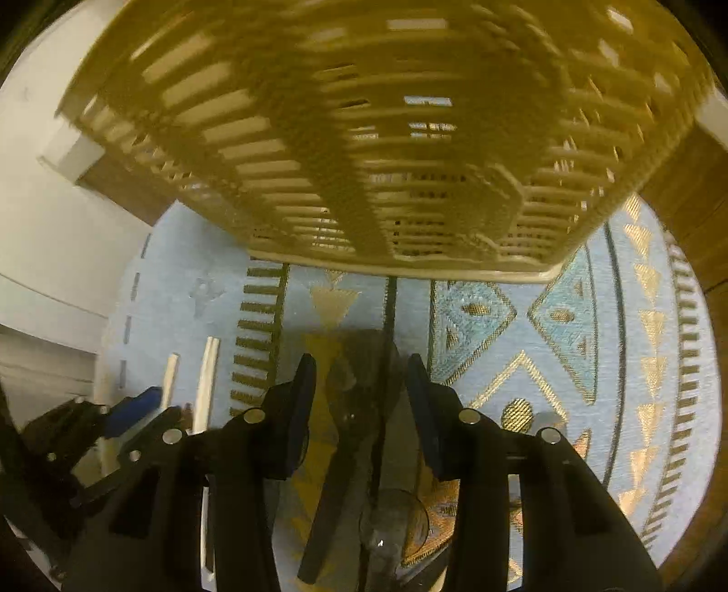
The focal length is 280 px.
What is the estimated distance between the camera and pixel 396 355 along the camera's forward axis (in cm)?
13.1

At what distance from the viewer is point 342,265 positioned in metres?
0.14

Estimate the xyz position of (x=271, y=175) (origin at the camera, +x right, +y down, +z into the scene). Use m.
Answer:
(-0.027, -0.035, 0.074)

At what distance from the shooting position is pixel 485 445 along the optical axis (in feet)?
0.23

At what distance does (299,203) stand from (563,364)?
0.452 ft

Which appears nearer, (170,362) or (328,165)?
(328,165)

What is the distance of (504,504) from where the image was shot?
1.86 inches

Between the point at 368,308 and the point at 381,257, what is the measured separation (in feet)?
0.09

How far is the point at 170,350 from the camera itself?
166 millimetres

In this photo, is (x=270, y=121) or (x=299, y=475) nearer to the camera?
(x=270, y=121)

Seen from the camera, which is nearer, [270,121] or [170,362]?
[270,121]

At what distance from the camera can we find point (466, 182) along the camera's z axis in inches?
2.50

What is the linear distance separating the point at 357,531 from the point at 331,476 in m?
0.04

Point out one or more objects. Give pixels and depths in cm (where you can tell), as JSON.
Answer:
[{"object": "basket", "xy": [386, 137], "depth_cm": 5.3}, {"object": "dark utensil handle", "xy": [332, 492], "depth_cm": 11.9}, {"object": "clear spoon", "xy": [390, 515]}, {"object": "pale chopsticks", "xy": [204, 386], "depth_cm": 15.1}]

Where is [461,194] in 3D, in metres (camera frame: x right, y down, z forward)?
(0.026, -0.028, 0.069)

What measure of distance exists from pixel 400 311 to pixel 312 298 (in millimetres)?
47

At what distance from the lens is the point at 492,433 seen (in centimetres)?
7.5

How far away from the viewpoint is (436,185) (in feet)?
0.22
